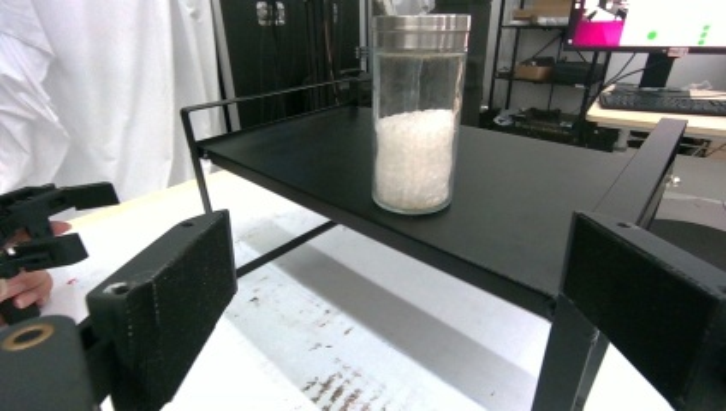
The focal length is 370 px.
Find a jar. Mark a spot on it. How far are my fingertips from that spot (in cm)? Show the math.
Where the fingertips would meet: pixel (392, 226), depth ≈ 11.2 cm
Jar: pixel (420, 41), depth ≈ 16.7 cm
Forward = object depth − fingertip depth = 16.7 − 11.2 = 5.5 cm
Right of the fingertips ≈ 1.7 cm
Down from the fingertips ≈ -8.0 cm
Distance = √(forward² + right² + down²) = √(5.5² + 1.7² + (-8.0)²) = 9.9 cm
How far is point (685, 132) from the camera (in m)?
0.987
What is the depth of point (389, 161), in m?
0.200
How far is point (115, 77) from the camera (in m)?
1.533
